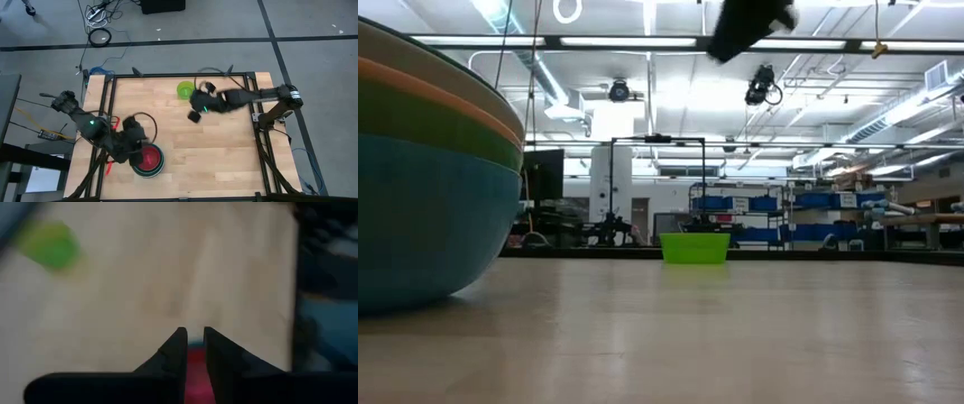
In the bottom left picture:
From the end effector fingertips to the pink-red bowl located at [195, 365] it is 28 cm.
